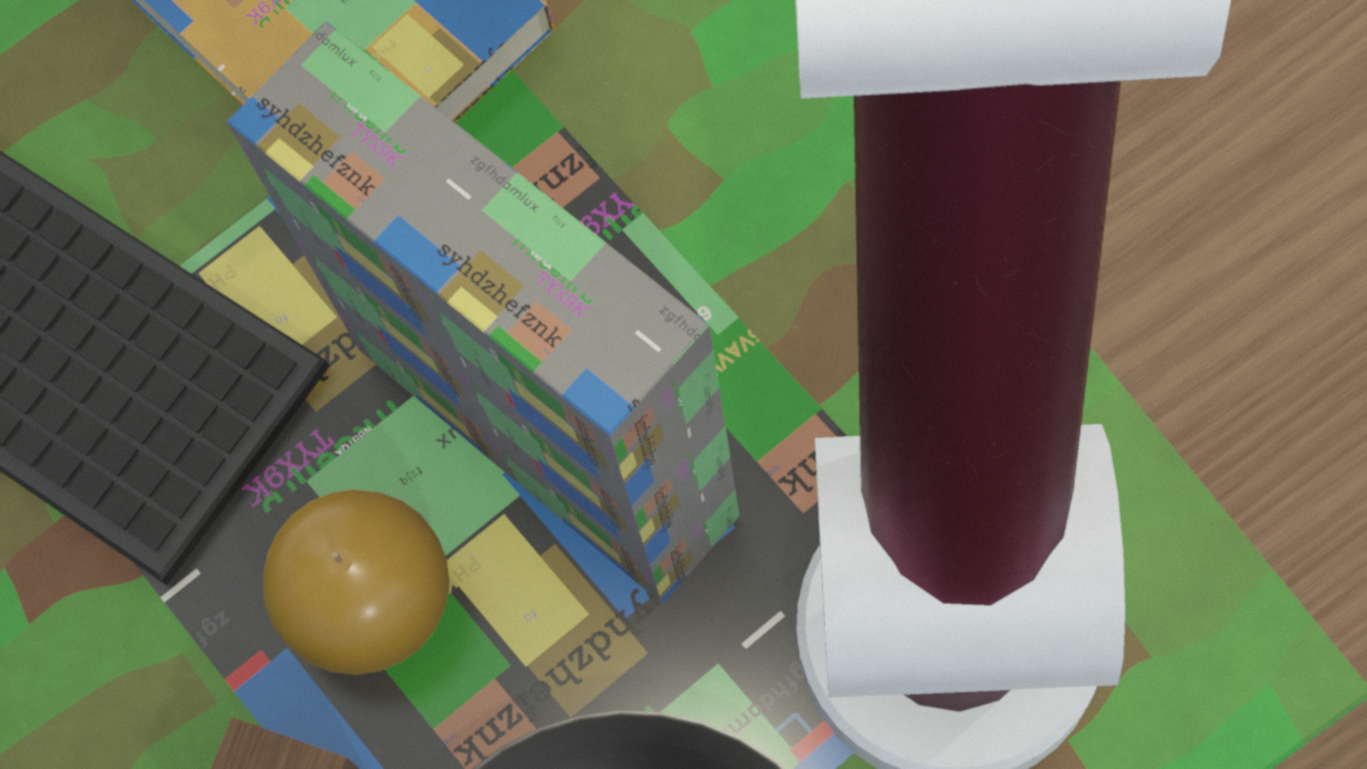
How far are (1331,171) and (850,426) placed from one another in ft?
3.475

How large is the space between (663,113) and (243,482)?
27.5cm

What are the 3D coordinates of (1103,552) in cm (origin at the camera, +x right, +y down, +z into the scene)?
(16.0, 6.4, 91.3)

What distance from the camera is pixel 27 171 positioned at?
1.194 meters

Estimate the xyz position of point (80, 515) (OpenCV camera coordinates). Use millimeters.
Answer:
(-285, 62, 1135)

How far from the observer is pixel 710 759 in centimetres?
107.5

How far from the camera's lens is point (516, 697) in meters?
1.108

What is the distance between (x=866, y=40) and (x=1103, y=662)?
365 millimetres

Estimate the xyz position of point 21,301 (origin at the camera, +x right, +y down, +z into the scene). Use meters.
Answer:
(-0.322, -0.041, 1.169)

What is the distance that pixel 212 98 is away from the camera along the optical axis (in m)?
1.218

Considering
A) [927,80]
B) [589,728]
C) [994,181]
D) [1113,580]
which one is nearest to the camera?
[927,80]

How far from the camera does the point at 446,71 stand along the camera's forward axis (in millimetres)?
1180

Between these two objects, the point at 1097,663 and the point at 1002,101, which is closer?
the point at 1002,101

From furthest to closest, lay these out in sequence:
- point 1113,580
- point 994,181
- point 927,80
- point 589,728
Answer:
point 589,728
point 1113,580
point 994,181
point 927,80

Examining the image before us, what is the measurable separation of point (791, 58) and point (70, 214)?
0.366 m

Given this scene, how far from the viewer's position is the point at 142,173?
120.7 centimetres

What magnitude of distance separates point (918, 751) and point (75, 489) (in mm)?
414

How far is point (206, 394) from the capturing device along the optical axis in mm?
1150

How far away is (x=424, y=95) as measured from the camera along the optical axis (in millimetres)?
1177

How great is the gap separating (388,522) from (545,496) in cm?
8.0

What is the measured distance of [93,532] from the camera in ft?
3.718

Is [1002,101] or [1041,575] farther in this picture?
[1041,575]
